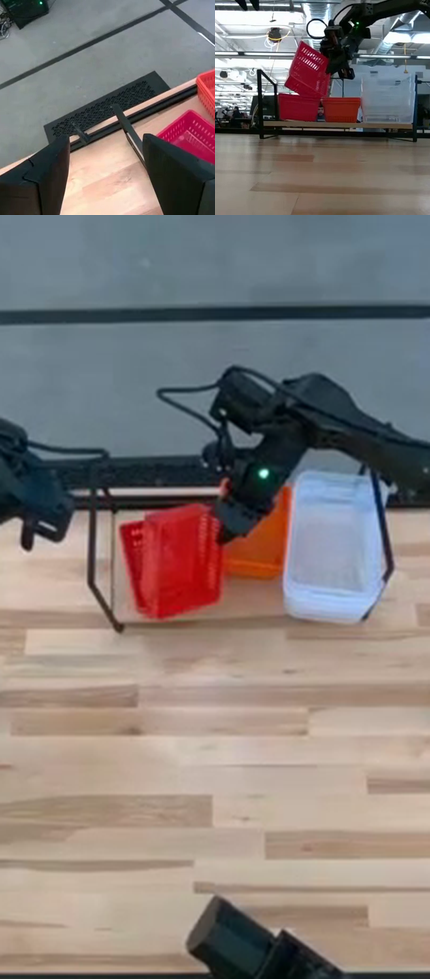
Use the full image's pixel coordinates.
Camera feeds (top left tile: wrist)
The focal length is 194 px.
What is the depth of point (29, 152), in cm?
155.2
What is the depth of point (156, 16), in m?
1.96
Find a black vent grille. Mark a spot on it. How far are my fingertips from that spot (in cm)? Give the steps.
Where the fingertips would meet: pixel (106, 143), depth ≈ 11.0 cm
Black vent grille: pixel (104, 107), depth ≈ 89.3 cm
Forward = object depth − fingertip depth = 89.3 − 11.0 = 78.3 cm
Right of the fingertips ≈ 6.5 cm
Down from the fingertips ≈ -2.7 cm
Distance = √(forward² + right² + down²) = √(78.3² + 6.5² + (-2.7)²) = 78.6 cm
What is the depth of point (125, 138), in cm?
50.5
